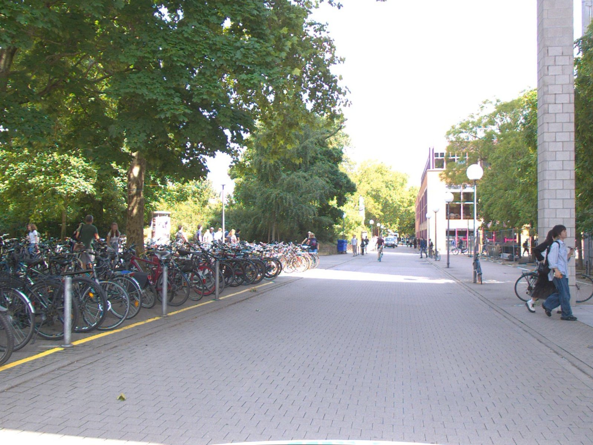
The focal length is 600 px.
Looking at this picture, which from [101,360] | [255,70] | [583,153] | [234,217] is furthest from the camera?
[234,217]

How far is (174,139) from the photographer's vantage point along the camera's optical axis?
39.2ft

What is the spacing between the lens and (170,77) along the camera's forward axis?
8.91m

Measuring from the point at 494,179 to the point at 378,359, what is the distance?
29.4m

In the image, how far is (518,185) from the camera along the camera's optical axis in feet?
71.6

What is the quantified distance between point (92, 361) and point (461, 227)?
65.2 m

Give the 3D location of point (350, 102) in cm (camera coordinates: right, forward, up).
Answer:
(155, 1715, 328)

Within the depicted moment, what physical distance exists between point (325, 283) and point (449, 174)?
3989 cm

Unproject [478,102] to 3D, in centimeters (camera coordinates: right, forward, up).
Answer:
(1585, 5201, 999)

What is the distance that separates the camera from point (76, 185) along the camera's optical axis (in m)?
27.9

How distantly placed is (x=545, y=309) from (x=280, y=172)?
110ft

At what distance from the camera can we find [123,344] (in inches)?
303

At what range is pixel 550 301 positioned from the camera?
1305cm

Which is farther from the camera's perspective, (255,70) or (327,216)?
(327,216)

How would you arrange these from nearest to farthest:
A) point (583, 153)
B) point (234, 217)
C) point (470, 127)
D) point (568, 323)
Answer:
point (568, 323), point (583, 153), point (234, 217), point (470, 127)

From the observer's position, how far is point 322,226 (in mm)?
58432

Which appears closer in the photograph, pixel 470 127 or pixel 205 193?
pixel 470 127

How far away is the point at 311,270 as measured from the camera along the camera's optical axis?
25.7 metres

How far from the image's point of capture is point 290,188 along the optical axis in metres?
42.6

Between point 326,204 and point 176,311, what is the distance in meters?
47.2

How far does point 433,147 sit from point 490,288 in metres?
53.8

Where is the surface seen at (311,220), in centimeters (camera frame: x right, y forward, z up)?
(136, 5297, 18)

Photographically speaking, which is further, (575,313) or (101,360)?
(575,313)
